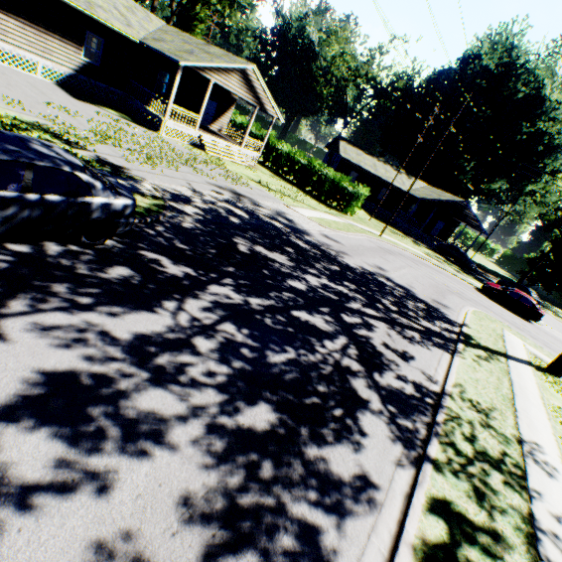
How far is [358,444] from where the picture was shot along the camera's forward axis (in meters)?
5.60

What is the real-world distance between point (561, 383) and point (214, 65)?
2629 cm

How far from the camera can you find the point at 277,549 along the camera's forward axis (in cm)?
366

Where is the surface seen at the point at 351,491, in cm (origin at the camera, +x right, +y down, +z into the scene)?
(106, 316, 473)

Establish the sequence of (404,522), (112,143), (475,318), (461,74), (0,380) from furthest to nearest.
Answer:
(461,74), (475,318), (112,143), (404,522), (0,380)

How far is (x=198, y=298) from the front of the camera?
7231 millimetres

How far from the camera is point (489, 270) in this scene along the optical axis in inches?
2021

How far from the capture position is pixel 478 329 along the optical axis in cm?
1567

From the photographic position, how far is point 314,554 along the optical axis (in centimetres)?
378

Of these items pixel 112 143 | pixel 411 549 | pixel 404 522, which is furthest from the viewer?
pixel 112 143

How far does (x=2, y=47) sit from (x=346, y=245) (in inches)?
842

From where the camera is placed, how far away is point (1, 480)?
10.4ft

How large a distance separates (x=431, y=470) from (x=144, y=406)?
508 cm

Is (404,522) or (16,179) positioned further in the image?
(16,179)

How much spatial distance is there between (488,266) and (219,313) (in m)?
65.0

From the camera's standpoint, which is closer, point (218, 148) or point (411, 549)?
point (411, 549)

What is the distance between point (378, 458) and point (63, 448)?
474 centimetres

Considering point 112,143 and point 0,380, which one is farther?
point 112,143

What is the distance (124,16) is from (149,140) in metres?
10.1

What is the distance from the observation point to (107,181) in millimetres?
7265

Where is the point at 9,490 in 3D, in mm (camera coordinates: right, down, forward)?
(-2582, 1993, 3118)

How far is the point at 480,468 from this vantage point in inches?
250

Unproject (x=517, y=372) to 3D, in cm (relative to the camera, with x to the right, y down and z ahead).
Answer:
(972, 376, 1266)
